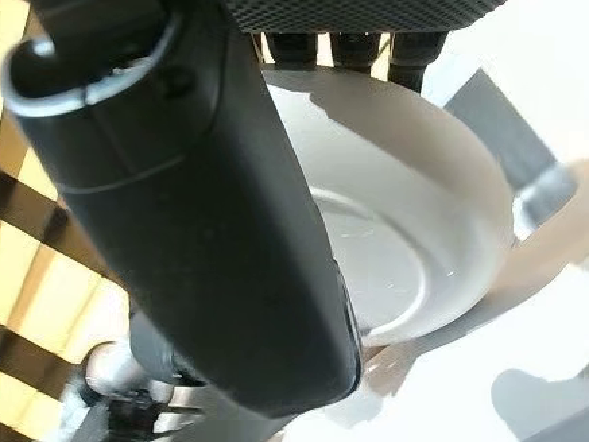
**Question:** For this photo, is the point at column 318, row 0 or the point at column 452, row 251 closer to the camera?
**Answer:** the point at column 318, row 0

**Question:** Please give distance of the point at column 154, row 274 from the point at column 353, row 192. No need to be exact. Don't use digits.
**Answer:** three inches

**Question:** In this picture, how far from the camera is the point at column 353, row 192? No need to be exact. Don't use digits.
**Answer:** five inches

